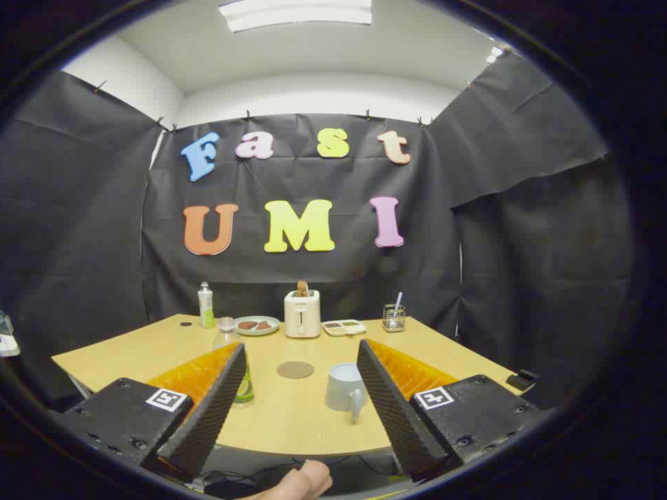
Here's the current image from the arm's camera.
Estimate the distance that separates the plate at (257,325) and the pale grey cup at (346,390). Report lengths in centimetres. 62.6 cm
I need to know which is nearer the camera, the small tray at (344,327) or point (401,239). the small tray at (344,327)
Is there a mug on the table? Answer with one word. Yes
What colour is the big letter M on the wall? Yellow
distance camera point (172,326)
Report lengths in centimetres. 69.8 cm
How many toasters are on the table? One
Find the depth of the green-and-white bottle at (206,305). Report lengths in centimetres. 77.3 cm
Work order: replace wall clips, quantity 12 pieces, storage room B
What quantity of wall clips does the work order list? 12 pieces
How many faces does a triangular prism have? Five
